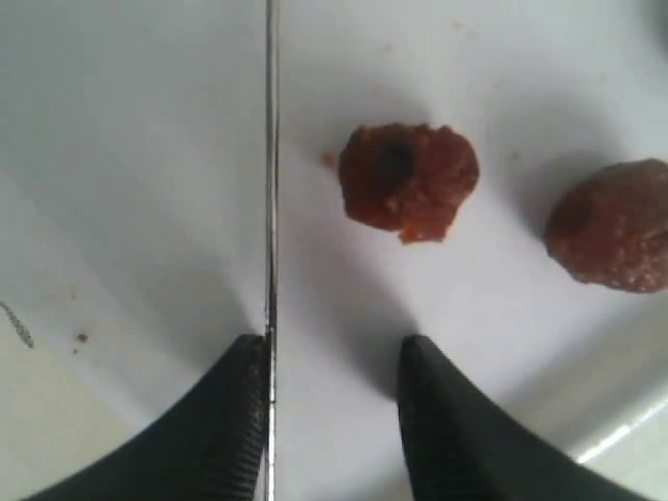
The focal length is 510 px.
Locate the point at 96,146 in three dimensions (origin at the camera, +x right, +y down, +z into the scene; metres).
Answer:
(-0.053, -0.019, 0.117)

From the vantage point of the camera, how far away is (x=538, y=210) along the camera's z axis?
0.382ft

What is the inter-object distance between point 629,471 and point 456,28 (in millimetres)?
115

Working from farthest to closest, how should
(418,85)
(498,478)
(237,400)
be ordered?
(418,85)
(237,400)
(498,478)

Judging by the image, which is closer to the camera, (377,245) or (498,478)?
(498,478)

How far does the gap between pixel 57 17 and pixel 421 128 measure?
0.082 m

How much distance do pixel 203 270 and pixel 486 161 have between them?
70 mm

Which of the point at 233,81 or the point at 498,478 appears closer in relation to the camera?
the point at 498,478

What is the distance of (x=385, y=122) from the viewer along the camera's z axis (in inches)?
4.50

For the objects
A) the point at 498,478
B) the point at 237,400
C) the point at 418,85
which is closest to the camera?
the point at 498,478

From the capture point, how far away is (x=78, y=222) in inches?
4.76

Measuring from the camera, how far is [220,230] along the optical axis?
120 millimetres

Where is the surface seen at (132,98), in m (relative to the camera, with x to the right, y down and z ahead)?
(-0.045, -0.029, 0.115)

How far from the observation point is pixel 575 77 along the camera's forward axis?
111 millimetres

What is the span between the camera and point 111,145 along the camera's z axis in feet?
0.385

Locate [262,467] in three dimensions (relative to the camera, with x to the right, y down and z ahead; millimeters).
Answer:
(-18, 60, 130)

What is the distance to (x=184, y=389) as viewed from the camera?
12.7 centimetres

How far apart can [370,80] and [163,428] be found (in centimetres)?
7.9

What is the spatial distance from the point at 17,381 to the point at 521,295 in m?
0.126

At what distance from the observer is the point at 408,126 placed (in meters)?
0.100

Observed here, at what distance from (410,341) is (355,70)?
0.061 meters

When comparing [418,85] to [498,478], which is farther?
[418,85]

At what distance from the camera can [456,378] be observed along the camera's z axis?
0.312 feet
